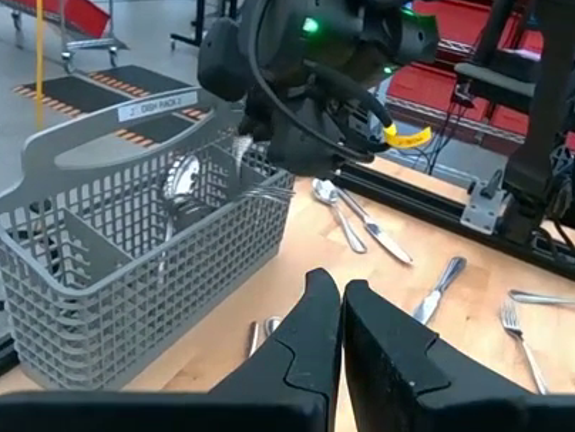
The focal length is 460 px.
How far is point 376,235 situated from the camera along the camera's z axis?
2.206ft

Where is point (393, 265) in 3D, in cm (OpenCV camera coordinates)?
(14.5, 6.8, 62.3)

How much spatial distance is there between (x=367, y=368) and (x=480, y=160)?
2.580 m

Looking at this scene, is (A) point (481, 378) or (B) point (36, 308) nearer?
(A) point (481, 378)

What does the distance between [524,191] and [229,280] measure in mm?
445

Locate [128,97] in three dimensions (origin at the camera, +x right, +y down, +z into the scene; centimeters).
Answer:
(-106.6, -79.3, 314.2)

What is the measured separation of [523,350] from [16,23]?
4.562 m

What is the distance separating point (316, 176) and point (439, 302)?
272 millimetres

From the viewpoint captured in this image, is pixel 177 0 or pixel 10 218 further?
pixel 177 0

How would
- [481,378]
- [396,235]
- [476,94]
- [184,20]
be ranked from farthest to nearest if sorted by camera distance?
[184,20]
[476,94]
[396,235]
[481,378]

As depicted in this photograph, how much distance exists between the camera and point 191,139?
19.06 inches

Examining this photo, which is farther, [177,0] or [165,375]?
[177,0]

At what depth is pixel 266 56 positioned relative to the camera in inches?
12.36

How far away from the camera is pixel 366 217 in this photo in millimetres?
708

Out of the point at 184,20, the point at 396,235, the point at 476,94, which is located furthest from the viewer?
the point at 184,20

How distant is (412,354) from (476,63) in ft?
4.229

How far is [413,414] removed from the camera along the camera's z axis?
63 mm

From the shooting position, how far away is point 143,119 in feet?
1.358

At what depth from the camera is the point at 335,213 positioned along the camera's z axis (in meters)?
0.713

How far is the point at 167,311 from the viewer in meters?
0.414

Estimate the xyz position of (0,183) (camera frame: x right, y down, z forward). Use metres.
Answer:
(-1.291, -0.147, 2.108)

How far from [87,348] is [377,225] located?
0.470 m

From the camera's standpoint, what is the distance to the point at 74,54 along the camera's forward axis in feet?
12.008
